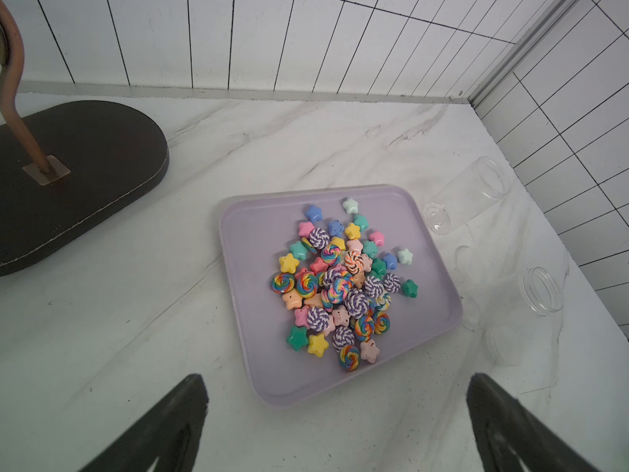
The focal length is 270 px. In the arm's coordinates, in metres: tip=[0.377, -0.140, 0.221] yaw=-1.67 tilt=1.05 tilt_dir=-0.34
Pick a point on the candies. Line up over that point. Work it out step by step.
Candies: at (342, 283)
Spot straight below the gripper: (249, 396)
Offset right in the image ≈ 0.083 m
Offset up in the image ≈ 0.105 m
Image right, in the arm's axes = (cos(yaw), sin(yaw)) = (cos(-1.67), sin(-1.67)) = (-0.099, -0.995)
Image up, in the arm's axes = (-sin(yaw), cos(yaw)) = (0.995, -0.099)
Move = offset right × image right + offset up × image up = 0.083 × (-0.099, -0.995) + 0.105 × (0.995, -0.099) = (0.096, -0.093) m
Target = tip + move = (0.377, -0.140) + (0.096, -0.093) = (0.473, -0.233) m
Distance to move = √(0.096² + (-0.093)²) = 0.134 m
Lined up before the move (within 0.02 m)? 0.134 ≥ 0.02, so no
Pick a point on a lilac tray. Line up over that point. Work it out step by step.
Lilac tray: at (258, 241)
Spot straight below the gripper: (249, 396)
Offset right in the image ≈ -0.013 m (measured in the arm's xy plane; from this camera angle, the point appears right of the landing spot)
Offset up in the image ≈ 0.147 m
Image right, in the arm's axes = (cos(yaw), sin(yaw)) = (cos(-1.67), sin(-1.67)) = (-0.099, -0.995)
Image up, in the arm's axes = (-sin(yaw), cos(yaw)) = (0.995, -0.099)
Move = offset right × image right + offset up × image up = -0.013 × (-0.099, -0.995) + 0.147 × (0.995, -0.099) = (0.148, -0.002) m
Target = tip + move = (0.377, -0.140) + (0.148, -0.002) = (0.525, -0.142) m
Distance to move = √(0.148² + (-0.002)²) = 0.148 m
Lined up before the move (within 0.02 m)? 0.148 ≥ 0.02, so no
